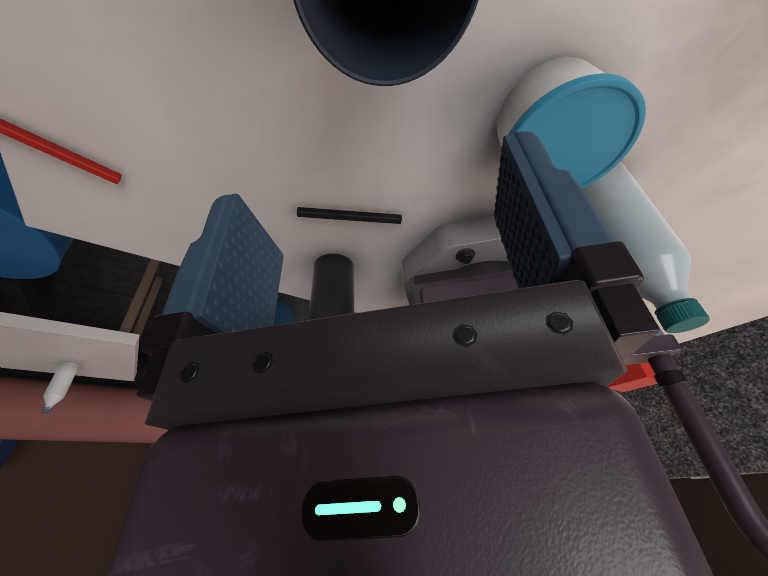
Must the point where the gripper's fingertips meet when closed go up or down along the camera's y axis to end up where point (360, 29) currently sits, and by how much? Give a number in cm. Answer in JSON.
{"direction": "up", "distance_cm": 14.0}

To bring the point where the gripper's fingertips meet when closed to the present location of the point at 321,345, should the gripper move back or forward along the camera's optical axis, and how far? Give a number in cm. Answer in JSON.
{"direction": "back", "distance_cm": 5.9}

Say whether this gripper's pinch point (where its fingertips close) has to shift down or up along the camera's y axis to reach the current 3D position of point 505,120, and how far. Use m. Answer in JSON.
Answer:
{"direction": "up", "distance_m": 0.122}

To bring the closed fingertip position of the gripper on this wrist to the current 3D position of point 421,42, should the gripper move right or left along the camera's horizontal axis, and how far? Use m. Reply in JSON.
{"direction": "right", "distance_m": 0.026}

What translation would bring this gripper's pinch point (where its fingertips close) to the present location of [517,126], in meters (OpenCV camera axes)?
(0.114, -0.101, 0.138)

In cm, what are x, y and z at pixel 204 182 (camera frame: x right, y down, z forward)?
(-20.6, -12.1, 36.7)

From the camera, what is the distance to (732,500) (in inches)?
13.19

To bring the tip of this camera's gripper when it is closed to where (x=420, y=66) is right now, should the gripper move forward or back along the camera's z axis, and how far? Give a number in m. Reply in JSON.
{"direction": "forward", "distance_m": 0.054}

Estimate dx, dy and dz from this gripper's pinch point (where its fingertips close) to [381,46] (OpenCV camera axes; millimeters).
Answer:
(2, -123, 79)

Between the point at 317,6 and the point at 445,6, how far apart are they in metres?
0.074

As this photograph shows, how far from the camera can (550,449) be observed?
0.050m

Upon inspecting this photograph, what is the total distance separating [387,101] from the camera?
0.992 ft

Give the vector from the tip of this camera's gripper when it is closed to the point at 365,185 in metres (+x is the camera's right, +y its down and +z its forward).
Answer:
(-0.018, -0.090, 0.255)

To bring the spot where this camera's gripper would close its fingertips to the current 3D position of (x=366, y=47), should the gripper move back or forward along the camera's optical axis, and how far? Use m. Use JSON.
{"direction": "forward", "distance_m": 0.075}

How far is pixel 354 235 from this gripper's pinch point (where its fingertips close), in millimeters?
331

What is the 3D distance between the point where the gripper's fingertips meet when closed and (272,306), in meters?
0.058

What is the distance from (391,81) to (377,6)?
109mm

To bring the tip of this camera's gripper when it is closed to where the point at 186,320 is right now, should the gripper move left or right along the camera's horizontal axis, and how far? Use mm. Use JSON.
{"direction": "left", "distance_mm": 51}

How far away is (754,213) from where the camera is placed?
0.458 meters

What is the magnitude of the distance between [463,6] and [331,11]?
0.086 meters
